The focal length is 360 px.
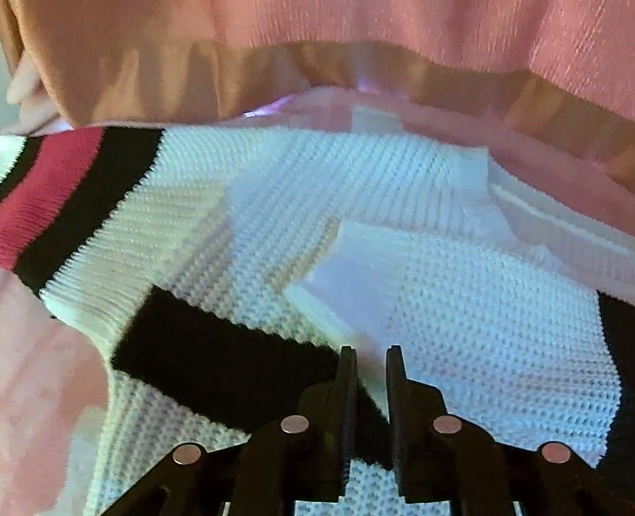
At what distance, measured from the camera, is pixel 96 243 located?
192 millimetres

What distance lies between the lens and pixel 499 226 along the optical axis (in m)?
0.195

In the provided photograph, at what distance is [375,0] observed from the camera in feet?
0.581

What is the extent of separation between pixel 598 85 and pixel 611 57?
1.03 inches

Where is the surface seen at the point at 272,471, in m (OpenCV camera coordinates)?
(-0.011, 0.043, 0.063)

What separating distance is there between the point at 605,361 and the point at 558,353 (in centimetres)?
2.9

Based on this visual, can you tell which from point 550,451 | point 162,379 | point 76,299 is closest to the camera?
point 550,451

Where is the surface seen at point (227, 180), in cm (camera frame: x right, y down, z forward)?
(-5.6, -4.8, 21.3)

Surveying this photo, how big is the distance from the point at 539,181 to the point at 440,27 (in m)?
0.138

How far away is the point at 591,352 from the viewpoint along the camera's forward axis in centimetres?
13.1

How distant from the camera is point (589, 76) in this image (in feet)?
0.558

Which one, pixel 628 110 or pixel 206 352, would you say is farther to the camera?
pixel 628 110

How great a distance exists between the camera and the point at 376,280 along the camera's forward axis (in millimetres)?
167

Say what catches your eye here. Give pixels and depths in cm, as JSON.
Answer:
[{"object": "knit sweater", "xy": [486, 305], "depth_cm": 15.5}]

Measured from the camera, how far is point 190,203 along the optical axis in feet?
0.665

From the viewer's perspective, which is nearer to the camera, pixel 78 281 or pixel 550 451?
pixel 550 451

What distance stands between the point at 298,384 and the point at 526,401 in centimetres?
9.8

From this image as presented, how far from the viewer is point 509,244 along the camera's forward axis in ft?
0.608
